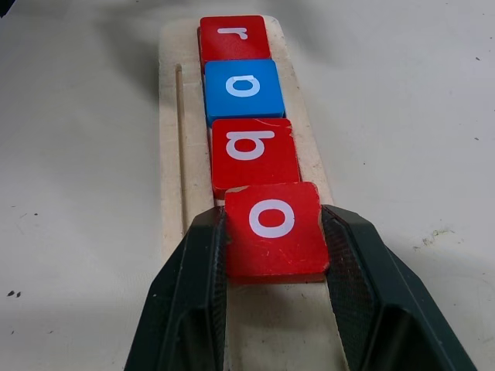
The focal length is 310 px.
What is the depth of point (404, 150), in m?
0.127
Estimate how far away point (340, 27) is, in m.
0.163
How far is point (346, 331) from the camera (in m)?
0.076
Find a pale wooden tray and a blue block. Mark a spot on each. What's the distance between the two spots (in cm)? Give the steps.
Pale wooden tray: at (281, 325), depth ≈ 9.2 cm
Blue block: at (241, 88), depth ≈ 12.6 cm
Gap in the image plane ≈ 8.2 cm
Depth gap = 12.6 − 9.2 = 3.4 cm
Straight-line distance = √(gap in the image plane² + depth gap²) = √(8.2² + 3.4²) = 8.9 cm
